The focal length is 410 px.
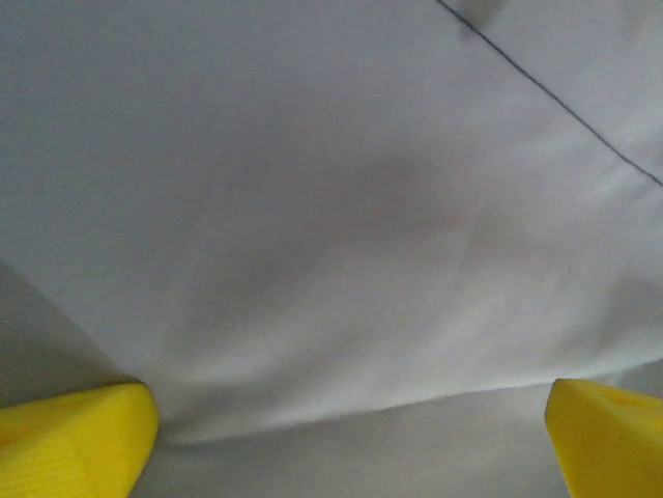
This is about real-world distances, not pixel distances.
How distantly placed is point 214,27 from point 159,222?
0.039 metres

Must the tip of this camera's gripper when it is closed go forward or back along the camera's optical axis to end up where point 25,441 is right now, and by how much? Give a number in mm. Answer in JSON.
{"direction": "back", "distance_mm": 29}

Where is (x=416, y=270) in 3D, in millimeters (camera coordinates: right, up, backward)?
(23, -6, -117)

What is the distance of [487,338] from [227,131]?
11.0 centimetres

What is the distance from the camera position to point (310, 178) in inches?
3.69

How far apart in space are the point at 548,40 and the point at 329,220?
8.2 centimetres

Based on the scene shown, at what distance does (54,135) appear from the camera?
0.229ft

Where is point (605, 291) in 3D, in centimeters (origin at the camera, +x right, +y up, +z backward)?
(11.2, -1.7, -16.8)

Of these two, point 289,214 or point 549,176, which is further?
point 549,176

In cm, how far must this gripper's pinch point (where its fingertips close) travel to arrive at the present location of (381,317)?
3.0

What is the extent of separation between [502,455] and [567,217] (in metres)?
0.103

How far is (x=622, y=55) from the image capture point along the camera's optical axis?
129 millimetres

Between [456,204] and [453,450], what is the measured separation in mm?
96

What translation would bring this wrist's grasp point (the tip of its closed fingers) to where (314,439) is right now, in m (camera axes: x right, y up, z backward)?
(-0.008, -0.020, -0.025)

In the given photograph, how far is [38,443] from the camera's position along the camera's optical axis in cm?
6.4

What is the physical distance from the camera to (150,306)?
8.6 cm

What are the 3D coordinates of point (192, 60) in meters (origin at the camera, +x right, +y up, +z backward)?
(-0.027, 0.036, -0.076)

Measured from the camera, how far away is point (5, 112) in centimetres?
6.6

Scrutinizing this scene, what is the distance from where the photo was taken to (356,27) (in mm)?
88

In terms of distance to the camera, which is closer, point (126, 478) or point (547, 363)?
point (126, 478)

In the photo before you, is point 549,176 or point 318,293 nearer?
point 318,293

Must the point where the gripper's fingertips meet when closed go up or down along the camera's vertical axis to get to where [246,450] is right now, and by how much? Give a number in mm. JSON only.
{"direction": "down", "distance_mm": 19}

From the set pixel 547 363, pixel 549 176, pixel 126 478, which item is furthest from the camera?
pixel 547 363

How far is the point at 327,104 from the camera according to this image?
90 mm

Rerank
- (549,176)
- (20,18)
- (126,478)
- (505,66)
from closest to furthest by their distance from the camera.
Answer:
(20,18) → (126,478) → (505,66) → (549,176)

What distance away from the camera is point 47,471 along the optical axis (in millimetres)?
66
